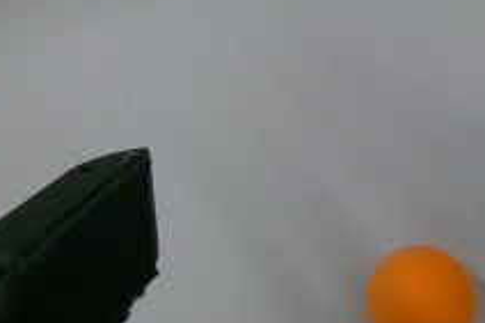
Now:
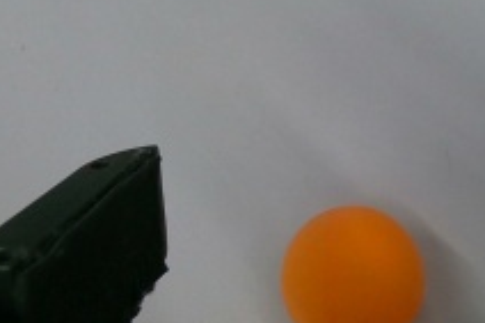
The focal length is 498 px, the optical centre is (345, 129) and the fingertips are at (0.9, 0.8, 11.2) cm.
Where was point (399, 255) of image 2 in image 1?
[458, 283]
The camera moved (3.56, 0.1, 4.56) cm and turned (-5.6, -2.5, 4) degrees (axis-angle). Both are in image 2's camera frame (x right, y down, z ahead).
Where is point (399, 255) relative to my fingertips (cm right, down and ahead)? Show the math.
Same point in image 1: (458, 283)
Lens distortion: small
With the camera's turn undone = (458, 283) rotated by (5.6, 2.5, -4) degrees = (487, 224)
Parallax in x = 487 - 399 = 88 px
Pixels from centre = 487 - 345 = 142 px
Depth = (focal length × move right - pixels from centre × move ahead) / parallax = (498 × 3.56 - 142 × 4.56) / 88 = (1772.88 - 647.52) / 88 = 1125.36 / 88 = 12.8 cm
Right of the camera = (x - centre x) × depth / focal length = (399 - 345) × 12.8 / 498 = 1.4 cm
Down from the camera = (y - centre y) × depth / focal length = (255 - 129) × 12.8 / 498 = 3.2 cm
Offset = (right, down, depth) - fingertips = (1.4, 3.2, 12.8) - (0.9, 0.8, 11.2) = (0.5, 2.4, 1.6) cm
If I closed now, would that point be between the fingertips? no
